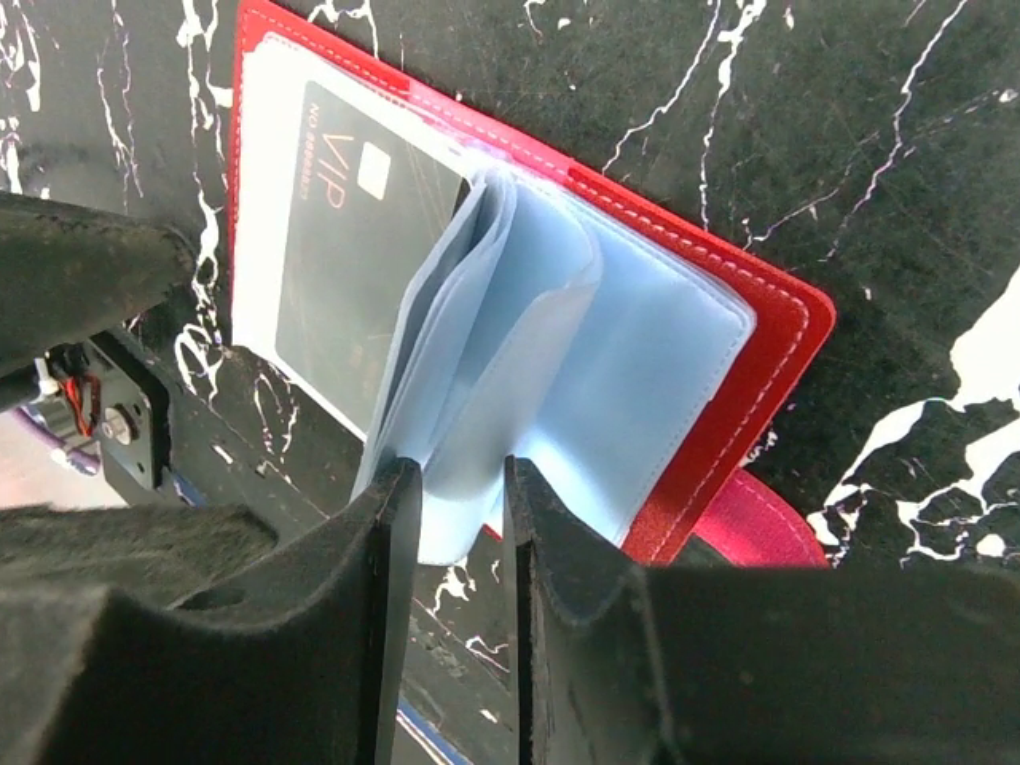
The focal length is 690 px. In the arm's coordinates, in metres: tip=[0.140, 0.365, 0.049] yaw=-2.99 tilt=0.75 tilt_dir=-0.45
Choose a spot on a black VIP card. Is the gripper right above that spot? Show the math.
Black VIP card: pixel (376, 192)
Spot straight below the gripper: (457, 471)
Offset right in the picture ≈ -0.038 m
Offset up in the picture ≈ 0.051 m
Picture right, in the arm's axes = (cos(yaw), sin(yaw)) = (cos(-2.99), sin(-2.99)) = (-0.989, -0.151)
Picture up, in the arm's axes = (-sin(yaw), cos(yaw)) = (0.151, -0.989)
Move = offset right × picture right + offset up × picture up = -0.038 × (-0.989, -0.151) + 0.051 × (0.151, -0.989) = (0.045, -0.045) m
Target = tip + move = (0.140, 0.365) + (0.045, -0.045) = (0.185, 0.320) m
Distance to move = √(0.045² + (-0.045)²) = 0.064 m
Lined up (within 0.02 m)? 0.064 ≥ 0.02, so no
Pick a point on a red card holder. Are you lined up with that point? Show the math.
Red card holder: pixel (794, 311)
Spot straight below the gripper: (457, 471)
Offset right in the picture ≈ 0.055 m
Offset up in the picture ≈ 0.039 m
Picture right, in the arm's axes = (cos(yaw), sin(yaw)) = (cos(-2.99), sin(-2.99)) = (-0.989, -0.151)
Picture up, in the arm's axes = (-sin(yaw), cos(yaw)) = (0.151, -0.989)
Move = offset right × picture right + offset up × picture up = 0.055 × (-0.989, -0.151) + 0.039 × (0.151, -0.989) = (-0.049, -0.047) m
Target = tip + move = (0.140, 0.365) + (-0.049, -0.047) = (0.091, 0.318) m
Distance to move = √((-0.049)² + (-0.047)²) = 0.068 m
Lined up (within 0.02 m)? 0.068 ≥ 0.02, so no
